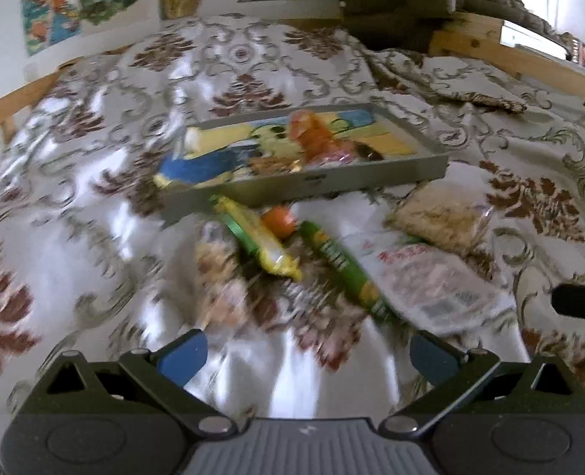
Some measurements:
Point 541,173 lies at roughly 14.5 in from the camera.
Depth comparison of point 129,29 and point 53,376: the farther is point 129,29.
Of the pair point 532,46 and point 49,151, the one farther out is point 532,46.
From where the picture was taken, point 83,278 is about 9.7 in away.
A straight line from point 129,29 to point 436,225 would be 47.8 in long.
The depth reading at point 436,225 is 12.0 in.
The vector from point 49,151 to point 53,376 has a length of 19.9 in.
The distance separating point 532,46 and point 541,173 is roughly 20.6 in.
